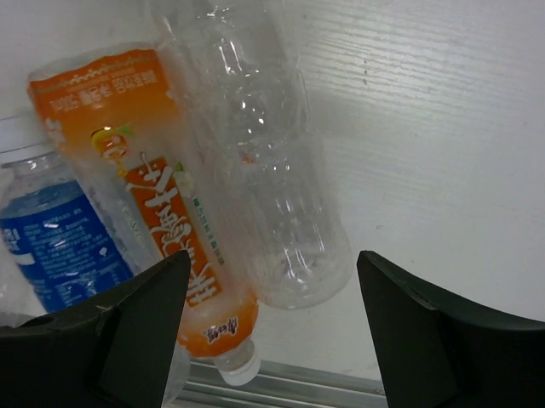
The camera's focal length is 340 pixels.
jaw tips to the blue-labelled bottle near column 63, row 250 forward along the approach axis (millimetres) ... 17
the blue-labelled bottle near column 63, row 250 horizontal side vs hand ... left
